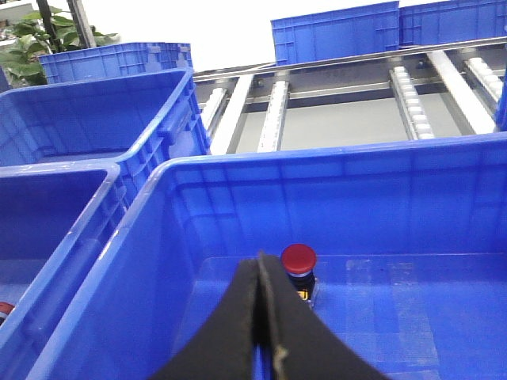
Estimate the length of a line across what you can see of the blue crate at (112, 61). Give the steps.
Physical size ≈ 65.6 cm
Edges: (45, 69), (190, 51)
Size in the image = √((190 - 45)² + (69 - 51)²) = 146 px
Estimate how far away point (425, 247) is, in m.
0.459
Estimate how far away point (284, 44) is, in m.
1.249
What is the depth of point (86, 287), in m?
0.313
